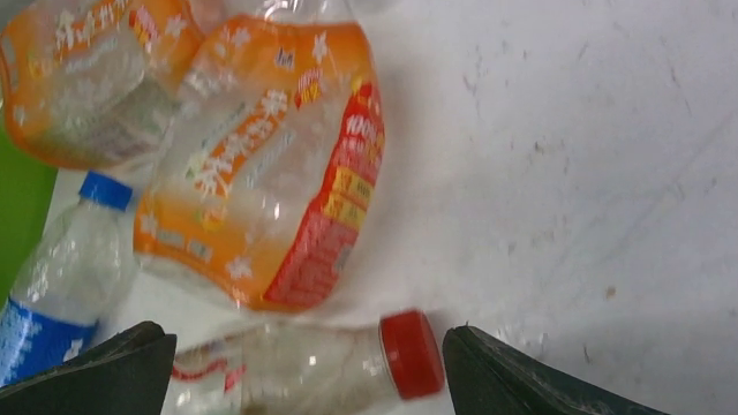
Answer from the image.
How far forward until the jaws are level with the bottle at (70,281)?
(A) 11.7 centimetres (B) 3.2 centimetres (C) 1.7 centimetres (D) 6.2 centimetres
A
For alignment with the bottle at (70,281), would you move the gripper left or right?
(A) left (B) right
A
